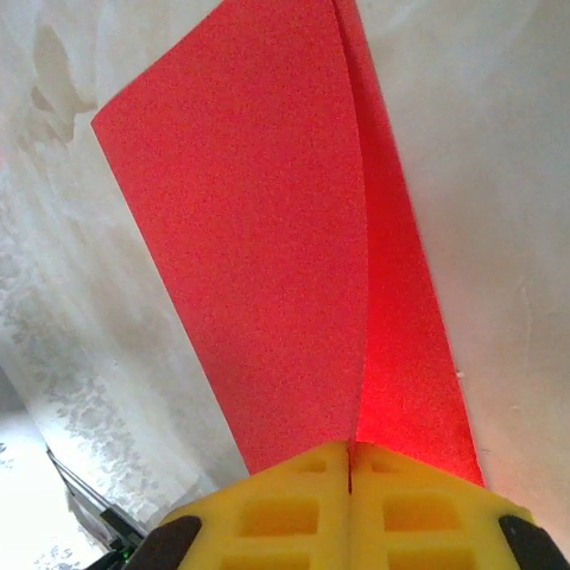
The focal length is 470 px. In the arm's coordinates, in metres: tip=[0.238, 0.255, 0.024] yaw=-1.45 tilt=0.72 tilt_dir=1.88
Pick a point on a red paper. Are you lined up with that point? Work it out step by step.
Red paper: pixel (251, 149)
Spot straight below the gripper: (391, 422)
Offset right in the picture ~ -0.038 m
Offset up in the picture ~ 0.054 m
Picture right, in the arm's axes = (cos(yaw), sin(yaw)) = (cos(-1.45), sin(-1.45)) = (0.121, -0.993)
Picture up, in the arm's axes = (-sin(yaw), cos(yaw)) = (0.993, 0.121)
Move = offset right * picture right + offset up * picture up = -0.038 * (0.121, -0.993) + 0.054 * (0.993, 0.121) = (0.049, 0.044) m
Goal = tip + move = (0.238, 0.255) + (0.049, 0.044) = (0.287, 0.299) m
Length of the move = sqrt(0.049**2 + 0.044**2) = 0.066 m
Lined up (within 0.02 m)? 0.066 >= 0.02, so no
